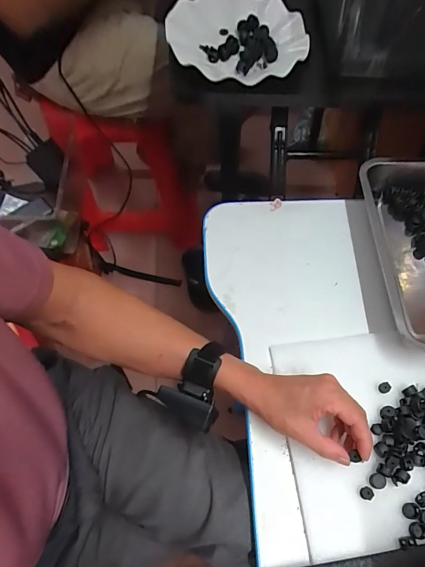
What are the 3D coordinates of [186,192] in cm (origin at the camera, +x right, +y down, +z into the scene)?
(-7.5, -28.2, 134.7)

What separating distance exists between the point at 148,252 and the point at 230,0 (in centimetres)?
82.5

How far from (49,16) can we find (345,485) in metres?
0.92

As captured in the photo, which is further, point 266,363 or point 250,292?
point 250,292

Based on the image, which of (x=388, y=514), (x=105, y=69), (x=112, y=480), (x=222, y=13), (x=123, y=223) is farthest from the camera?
(x=123, y=223)

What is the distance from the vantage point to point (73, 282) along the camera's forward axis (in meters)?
0.39

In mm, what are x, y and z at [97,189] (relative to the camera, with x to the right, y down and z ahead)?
(-434, -329, 1593)

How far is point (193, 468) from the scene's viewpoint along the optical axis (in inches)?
15.67

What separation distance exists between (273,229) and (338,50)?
230mm

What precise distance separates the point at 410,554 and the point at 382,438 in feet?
0.40

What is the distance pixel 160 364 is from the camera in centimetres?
39.6

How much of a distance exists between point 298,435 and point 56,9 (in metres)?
0.85

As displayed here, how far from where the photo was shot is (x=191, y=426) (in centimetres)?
46.3

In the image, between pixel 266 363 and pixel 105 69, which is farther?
pixel 105 69

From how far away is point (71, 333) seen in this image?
40.0cm

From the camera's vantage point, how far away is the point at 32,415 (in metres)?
0.35

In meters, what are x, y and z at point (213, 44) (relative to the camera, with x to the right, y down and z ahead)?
(0.010, -0.316, 0.588)

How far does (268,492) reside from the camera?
13.94 inches

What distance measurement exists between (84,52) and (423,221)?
74.8 cm

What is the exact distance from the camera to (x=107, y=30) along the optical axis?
33.76 inches

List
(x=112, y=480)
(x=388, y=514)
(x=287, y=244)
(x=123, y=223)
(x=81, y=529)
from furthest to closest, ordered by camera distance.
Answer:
(x=123, y=223) → (x=287, y=244) → (x=112, y=480) → (x=81, y=529) → (x=388, y=514)

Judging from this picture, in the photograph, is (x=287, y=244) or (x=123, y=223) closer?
(x=287, y=244)

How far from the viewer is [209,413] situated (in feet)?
1.25
